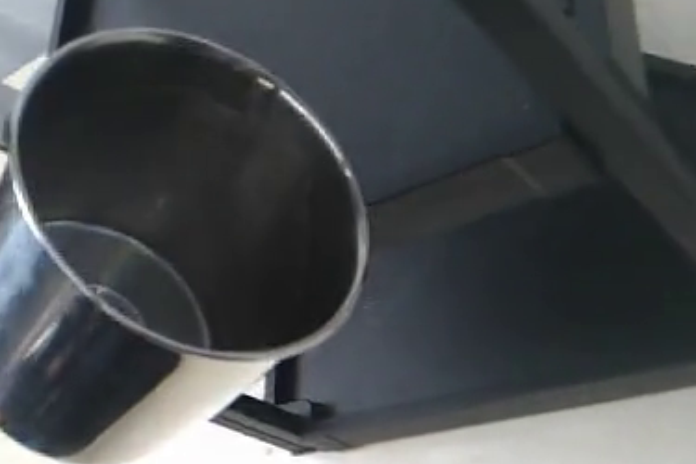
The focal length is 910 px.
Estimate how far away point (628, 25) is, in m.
0.228
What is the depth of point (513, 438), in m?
0.386
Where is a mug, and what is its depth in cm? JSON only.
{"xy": [167, 247], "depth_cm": 24.7}
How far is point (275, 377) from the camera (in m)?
0.481
